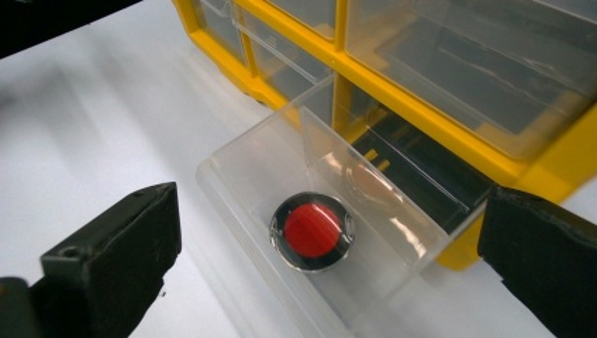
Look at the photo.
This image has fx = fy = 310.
### in this photo, which way does the red disc have to slide to end up at the organiser located at (494, 59): right or left?
Right

### Image-space vertical direction needed to move the organiser located at (494, 59) onto the red disc: up or down?
Down

### Relative to where the organiser located at (494, 59) is, is the red disc farther from the lens or closer to it?
Farther

### With an aperture of 1.8 cm, is the gripper wide enough for the red disc? Reply YES or NO.
NO

